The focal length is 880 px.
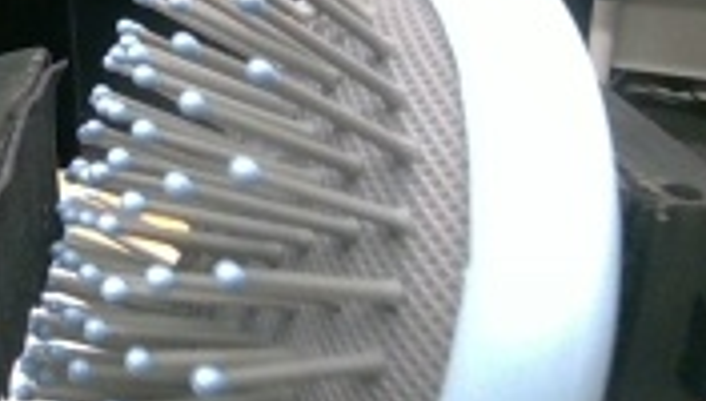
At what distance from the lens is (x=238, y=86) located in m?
0.09

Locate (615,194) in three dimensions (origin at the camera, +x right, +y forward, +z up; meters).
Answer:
(0.023, 0.085, 0.001)

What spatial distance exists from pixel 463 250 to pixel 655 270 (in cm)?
1.9

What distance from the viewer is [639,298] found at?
9.0cm

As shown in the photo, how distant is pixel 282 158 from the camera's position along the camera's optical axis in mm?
90

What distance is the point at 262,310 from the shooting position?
0.09m

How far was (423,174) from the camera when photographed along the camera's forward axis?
0.282 feet

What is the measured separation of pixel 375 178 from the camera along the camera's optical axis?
8.8 centimetres

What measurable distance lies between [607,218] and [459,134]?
0.58 inches

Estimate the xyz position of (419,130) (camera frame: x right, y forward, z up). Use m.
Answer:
(0.006, 0.087, 0.007)

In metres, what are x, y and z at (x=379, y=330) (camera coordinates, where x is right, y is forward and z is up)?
(0.002, 0.086, -0.012)

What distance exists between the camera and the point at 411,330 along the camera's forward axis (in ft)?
0.28

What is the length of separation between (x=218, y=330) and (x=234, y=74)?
2.6 centimetres

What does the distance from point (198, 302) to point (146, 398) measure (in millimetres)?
11

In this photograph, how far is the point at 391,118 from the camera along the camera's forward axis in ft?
0.29

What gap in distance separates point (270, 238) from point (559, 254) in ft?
0.09

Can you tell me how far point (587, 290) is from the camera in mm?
81
